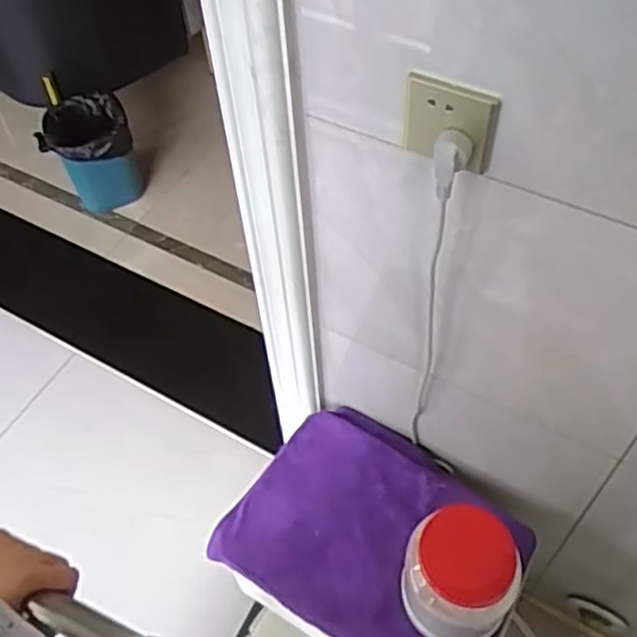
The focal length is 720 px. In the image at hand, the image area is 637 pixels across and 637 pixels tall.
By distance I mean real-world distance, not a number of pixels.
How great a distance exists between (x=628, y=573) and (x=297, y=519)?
60.3 cm

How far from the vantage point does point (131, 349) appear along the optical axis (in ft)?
6.345

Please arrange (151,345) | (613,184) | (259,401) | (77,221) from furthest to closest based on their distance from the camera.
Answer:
(77,221), (151,345), (259,401), (613,184)

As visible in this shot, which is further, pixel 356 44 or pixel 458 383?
pixel 458 383

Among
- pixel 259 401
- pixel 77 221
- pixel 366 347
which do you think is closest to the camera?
pixel 366 347

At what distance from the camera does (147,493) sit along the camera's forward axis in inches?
66.43

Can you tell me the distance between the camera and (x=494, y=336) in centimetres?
89.5

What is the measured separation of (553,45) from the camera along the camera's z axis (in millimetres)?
563

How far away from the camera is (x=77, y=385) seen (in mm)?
1888

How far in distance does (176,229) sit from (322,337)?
118.4 cm

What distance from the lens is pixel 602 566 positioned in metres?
1.300

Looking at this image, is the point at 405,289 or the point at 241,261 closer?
the point at 405,289

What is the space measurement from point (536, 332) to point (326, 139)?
1.089 ft

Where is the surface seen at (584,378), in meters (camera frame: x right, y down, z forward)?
(0.317, 0.071, 0.862)

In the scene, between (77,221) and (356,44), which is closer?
(356,44)

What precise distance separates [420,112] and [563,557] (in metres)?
0.974

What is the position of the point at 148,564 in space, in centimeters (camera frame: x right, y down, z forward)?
(-36.3, 52.5, 158.3)

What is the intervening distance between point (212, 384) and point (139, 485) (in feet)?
0.956

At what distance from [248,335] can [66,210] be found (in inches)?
31.22

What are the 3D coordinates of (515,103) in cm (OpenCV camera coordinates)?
(17.4, -18.9, 61.9)

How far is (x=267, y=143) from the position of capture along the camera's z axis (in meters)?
0.851

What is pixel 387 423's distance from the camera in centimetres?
121.9

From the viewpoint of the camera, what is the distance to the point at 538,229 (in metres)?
0.712
